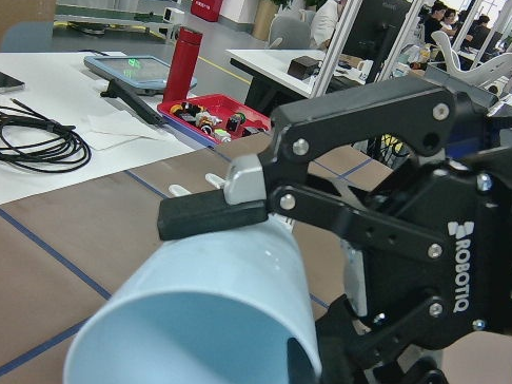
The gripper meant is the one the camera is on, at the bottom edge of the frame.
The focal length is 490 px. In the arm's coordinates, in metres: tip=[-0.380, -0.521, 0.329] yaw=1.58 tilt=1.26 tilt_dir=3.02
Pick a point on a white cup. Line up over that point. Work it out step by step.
White cup: at (191, 338)
Going straight down, the gripper lands: below the picture
Offset right in the picture ≈ -0.042 m
Offset up in the picture ≈ 0.025 m
Picture right, in the arm's axes = (cos(yaw), sin(yaw)) = (cos(1.58), sin(1.58)) = (-0.009, 1.000)
Picture up, in the arm's axes = (-sin(yaw), cos(yaw)) = (-1.000, -0.009)
Move = offset right × picture right + offset up × picture up = -0.042 × (-0.009, 1.000) + 0.025 × (-1.000, -0.009) = (-0.025, -0.042) m
Target = tip + move = (-0.380, -0.521) + (-0.025, -0.042) = (-0.405, -0.563) m
Distance to move = √((-0.025)² + (-0.042)²) = 0.049 m
Lined up to begin with (within 0.02 m)? 0.049 ≥ 0.02, so no
